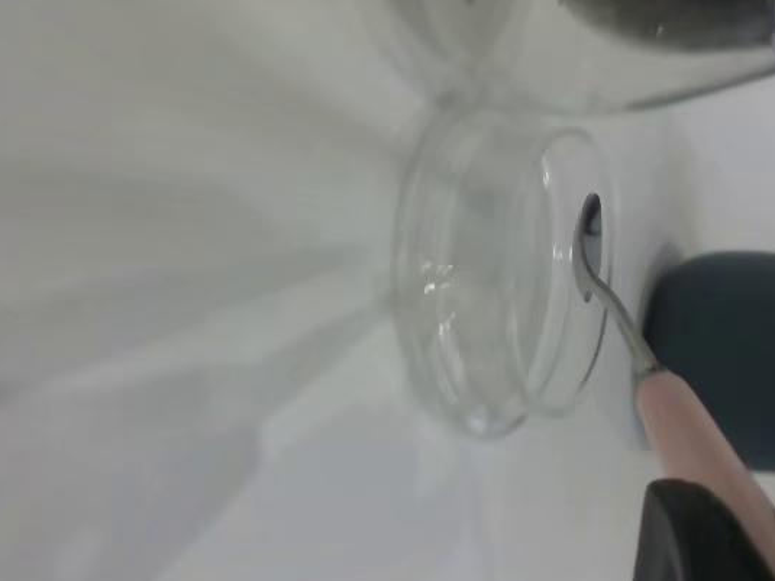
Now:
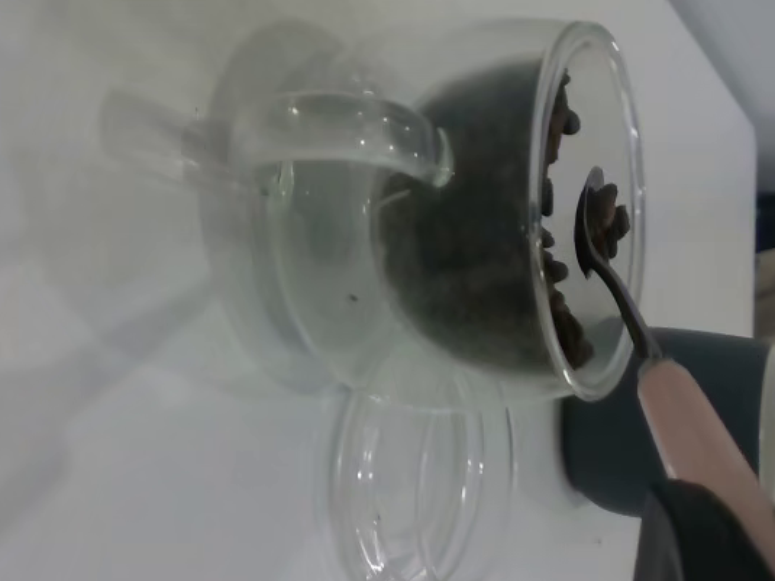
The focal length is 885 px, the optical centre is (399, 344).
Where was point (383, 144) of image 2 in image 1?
out of view
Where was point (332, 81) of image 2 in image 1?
out of view
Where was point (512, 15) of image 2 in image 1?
out of view
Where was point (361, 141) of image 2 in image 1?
out of view
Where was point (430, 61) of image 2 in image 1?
out of view
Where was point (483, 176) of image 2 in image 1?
out of view
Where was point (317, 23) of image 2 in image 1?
out of view
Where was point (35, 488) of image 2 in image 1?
out of view
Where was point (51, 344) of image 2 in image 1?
out of view
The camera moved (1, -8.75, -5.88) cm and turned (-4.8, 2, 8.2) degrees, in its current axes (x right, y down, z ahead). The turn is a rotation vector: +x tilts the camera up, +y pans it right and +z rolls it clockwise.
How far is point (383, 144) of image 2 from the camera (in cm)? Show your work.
Match in image 1: out of view, so can't triangulate
Depth by eye ~ 17.7 cm
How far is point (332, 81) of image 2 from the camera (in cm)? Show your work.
Match in image 1: out of view, so can't triangulate
Depth by eye ~ 26.4 cm
